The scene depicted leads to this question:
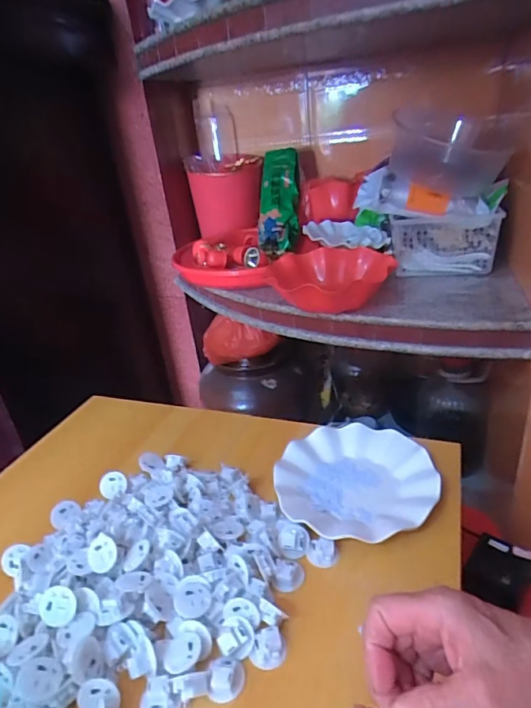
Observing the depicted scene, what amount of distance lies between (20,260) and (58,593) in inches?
35.44

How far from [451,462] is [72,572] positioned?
43.9 centimetres

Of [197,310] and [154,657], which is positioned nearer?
[154,657]

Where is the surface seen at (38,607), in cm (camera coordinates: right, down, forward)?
(-20.2, 22.5, 41.6)

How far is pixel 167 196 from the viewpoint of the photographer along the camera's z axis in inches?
47.49

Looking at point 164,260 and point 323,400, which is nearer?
point 164,260

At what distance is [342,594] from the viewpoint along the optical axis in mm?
446

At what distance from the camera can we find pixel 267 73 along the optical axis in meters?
1.036

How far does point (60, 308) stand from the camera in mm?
1213

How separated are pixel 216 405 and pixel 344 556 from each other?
30.47 inches

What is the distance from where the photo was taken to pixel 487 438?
1.090m

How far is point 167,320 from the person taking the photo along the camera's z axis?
1328 mm

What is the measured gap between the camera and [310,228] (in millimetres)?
1034

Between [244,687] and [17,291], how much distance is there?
104.6cm

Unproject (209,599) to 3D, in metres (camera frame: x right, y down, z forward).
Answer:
(-0.051, 0.222, 0.425)

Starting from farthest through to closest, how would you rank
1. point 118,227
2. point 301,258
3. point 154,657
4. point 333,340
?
point 118,227 → point 301,258 → point 333,340 → point 154,657

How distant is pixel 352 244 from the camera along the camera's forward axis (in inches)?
37.52

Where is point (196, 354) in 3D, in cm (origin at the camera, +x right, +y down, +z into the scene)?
(-19.7, 0.1, 133.5)

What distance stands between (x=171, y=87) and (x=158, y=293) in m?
0.499

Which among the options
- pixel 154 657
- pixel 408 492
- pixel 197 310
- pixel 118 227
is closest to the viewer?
pixel 154 657

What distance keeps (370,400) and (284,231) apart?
1.903ft

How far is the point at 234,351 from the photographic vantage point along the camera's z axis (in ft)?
3.765
